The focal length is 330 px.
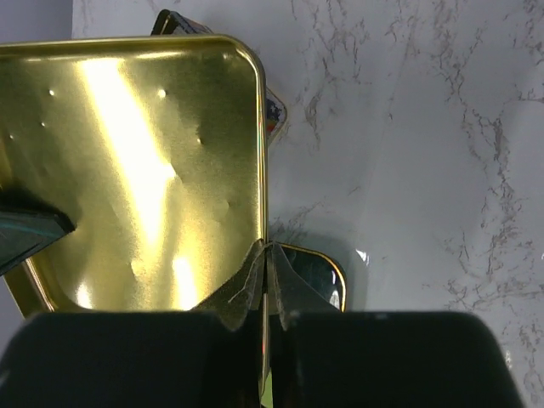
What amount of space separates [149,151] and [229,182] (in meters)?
0.044

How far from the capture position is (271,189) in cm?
34.3

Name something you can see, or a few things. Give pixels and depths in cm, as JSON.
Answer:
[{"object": "lid", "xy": [127, 170], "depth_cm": 17.1}]

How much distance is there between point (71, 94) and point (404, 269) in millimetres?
256

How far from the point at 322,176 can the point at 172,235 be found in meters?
0.169

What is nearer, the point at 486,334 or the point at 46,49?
the point at 486,334

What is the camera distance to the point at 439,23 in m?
0.239

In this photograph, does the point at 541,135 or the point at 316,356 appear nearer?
the point at 316,356

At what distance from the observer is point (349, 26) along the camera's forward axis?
0.916 feet

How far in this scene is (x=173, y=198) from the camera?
16.9 cm

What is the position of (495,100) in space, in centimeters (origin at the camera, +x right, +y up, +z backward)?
(15.3, 7.0, -22.3)

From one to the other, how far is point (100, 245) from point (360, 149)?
0.688ft

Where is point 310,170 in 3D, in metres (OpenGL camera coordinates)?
(0.038, 0.032, -0.314)

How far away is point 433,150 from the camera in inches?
9.78

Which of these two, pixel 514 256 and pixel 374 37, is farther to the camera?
pixel 374 37

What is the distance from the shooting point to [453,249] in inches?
9.69

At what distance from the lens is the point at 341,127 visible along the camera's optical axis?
0.957ft

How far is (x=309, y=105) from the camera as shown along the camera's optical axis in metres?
0.308
